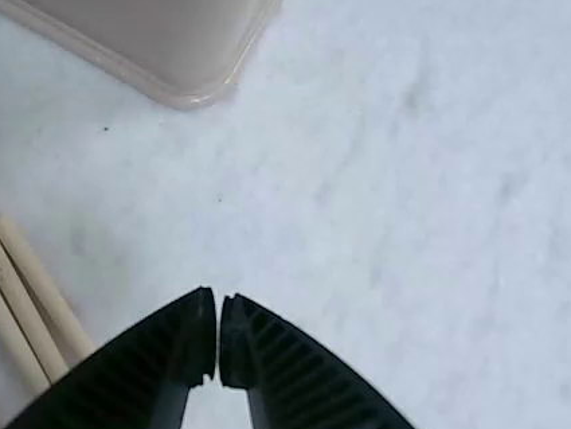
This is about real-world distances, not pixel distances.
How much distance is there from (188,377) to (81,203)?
89mm

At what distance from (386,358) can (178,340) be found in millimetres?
103

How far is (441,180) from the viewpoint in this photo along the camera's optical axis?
0.221m

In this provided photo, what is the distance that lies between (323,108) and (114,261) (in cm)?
8.9

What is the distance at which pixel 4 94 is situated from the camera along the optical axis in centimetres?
18.4

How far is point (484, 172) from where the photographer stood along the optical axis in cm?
22.7

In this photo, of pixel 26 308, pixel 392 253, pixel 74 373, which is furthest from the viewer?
pixel 392 253

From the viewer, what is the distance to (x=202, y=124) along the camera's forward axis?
200 millimetres

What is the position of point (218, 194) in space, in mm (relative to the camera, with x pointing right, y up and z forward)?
(-22, 7, 196)

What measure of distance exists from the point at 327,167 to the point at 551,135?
0.300ft

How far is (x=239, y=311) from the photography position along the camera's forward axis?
126 mm

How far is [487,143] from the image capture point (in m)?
0.230

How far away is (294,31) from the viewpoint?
22.0 centimetres

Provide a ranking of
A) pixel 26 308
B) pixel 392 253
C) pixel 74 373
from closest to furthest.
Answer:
pixel 74 373
pixel 26 308
pixel 392 253

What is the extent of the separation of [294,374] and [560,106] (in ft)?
0.612

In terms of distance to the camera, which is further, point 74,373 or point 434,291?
point 434,291

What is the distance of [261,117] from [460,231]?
0.261 feet

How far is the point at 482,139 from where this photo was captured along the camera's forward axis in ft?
0.755

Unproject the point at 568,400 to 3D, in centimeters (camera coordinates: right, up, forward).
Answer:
(9.5, -6.2, 21.2)

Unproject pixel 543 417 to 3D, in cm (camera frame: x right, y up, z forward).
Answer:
(8.5, -6.7, 20.8)

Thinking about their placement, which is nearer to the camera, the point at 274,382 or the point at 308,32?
the point at 274,382

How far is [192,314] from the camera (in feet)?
0.400

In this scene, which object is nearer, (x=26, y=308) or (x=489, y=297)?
(x=26, y=308)
